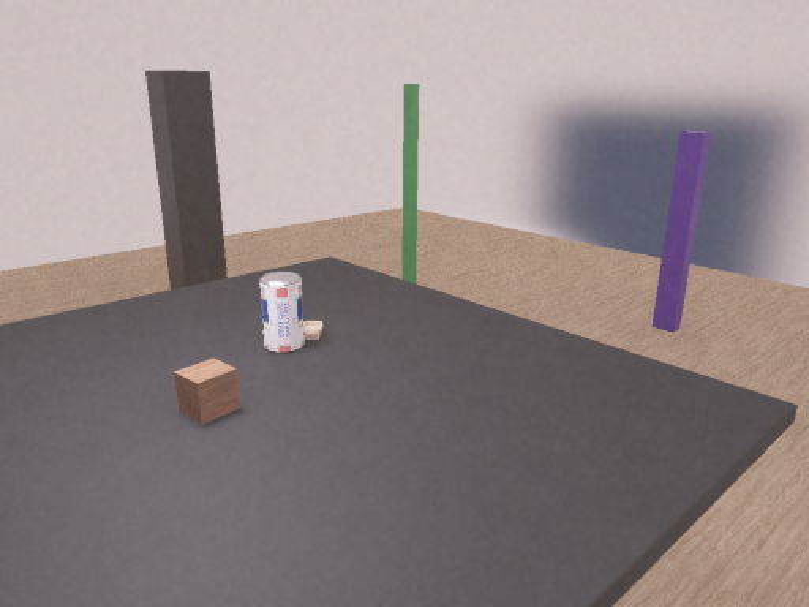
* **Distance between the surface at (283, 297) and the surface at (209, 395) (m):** 0.233 meters
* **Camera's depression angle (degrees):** 19 deg
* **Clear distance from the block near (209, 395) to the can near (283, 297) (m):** 0.158 meters
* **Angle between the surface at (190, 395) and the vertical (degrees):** 0 deg
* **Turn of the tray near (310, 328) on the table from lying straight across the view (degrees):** 90 deg
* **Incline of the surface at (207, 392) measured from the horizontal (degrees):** 90 deg
